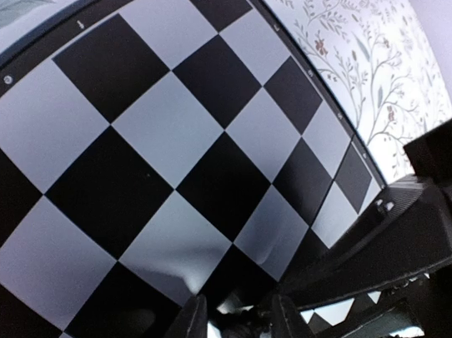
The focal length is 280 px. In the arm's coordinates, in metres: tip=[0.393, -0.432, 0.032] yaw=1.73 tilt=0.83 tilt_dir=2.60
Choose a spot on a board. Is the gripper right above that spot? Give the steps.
Board: at (166, 126)
Going straight down, the gripper lands at: (223, 300)
Error right in the image ≈ -0.024 m
Error up in the image ≈ 0.066 m
Image right, in the arm's axes = (cos(yaw), sin(yaw)) = (cos(1.73), sin(1.73)) = (-0.159, 0.987)
Image up, in the arm's axes = (-sin(yaw), cos(yaw)) = (-0.987, -0.159)
Move = error right × image right + error up × image up = -0.024 × (-0.159, 0.987) + 0.066 × (-0.987, -0.159) = (-0.061, -0.034) m
New position = tip + move = (0.393, -0.432) + (-0.061, -0.034) = (0.332, -0.466) m
Distance to move = √((-0.061)² + (-0.034)²) = 0.070 m
Lined up (within 0.02 m)? 0.070 ≥ 0.02, so no
